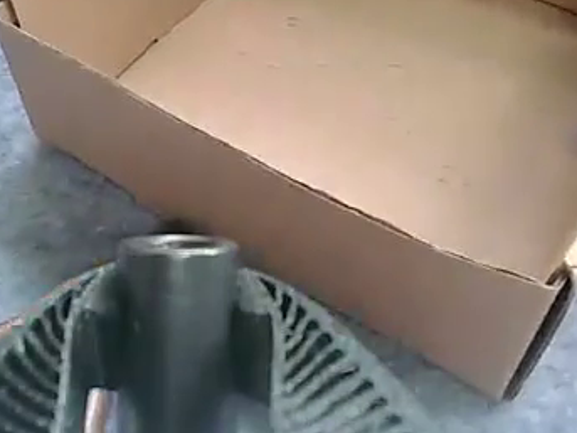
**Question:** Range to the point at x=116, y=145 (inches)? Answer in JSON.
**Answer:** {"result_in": 10.3}

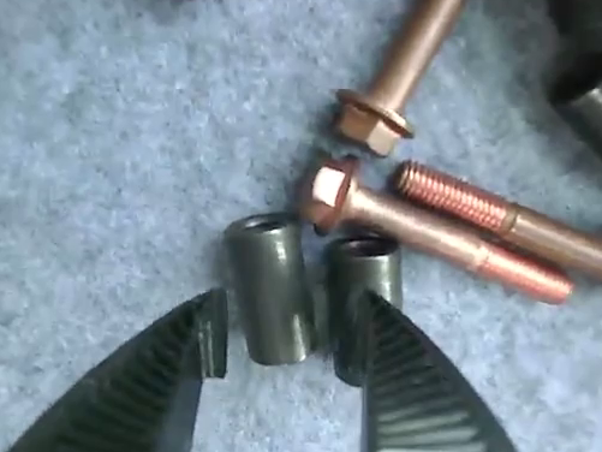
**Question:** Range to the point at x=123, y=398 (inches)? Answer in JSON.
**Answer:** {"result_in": 3.6}

